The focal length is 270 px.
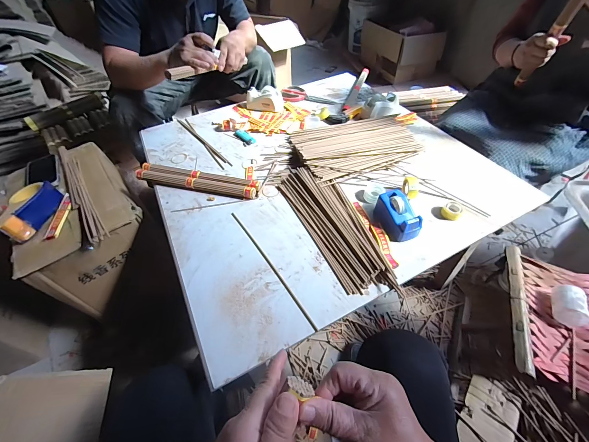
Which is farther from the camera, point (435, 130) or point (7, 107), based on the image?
point (7, 107)

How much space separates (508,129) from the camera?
0.80 meters

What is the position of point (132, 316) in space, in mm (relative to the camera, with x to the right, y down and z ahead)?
(-551, 323, 920)

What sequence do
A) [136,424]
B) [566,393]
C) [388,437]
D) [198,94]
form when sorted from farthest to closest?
[198,94] → [566,393] → [136,424] → [388,437]

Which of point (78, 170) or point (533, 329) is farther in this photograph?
point (78, 170)

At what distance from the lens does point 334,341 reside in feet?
2.77

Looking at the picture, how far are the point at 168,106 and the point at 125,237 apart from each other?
59.5 centimetres

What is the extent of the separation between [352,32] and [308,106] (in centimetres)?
167.4

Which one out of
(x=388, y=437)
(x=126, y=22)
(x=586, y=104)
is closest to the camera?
(x=388, y=437)

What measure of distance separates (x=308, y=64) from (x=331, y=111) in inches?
61.45

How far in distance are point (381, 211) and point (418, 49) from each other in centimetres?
163.3

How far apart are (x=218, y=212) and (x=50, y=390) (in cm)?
41.3

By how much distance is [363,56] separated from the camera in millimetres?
2038

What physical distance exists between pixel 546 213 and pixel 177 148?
4.624 ft

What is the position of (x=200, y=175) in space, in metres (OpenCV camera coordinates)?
(-0.232, -0.112, 0.670)

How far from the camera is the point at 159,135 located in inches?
32.77

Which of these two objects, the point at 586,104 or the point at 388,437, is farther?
the point at 586,104

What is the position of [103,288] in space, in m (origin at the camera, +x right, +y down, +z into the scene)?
(-0.510, 0.180, 0.724)

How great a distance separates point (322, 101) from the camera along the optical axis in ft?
3.01

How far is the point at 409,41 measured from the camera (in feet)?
5.39

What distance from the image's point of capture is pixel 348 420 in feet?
0.69

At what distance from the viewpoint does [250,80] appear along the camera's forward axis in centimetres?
109.2

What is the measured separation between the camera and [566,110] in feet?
2.42
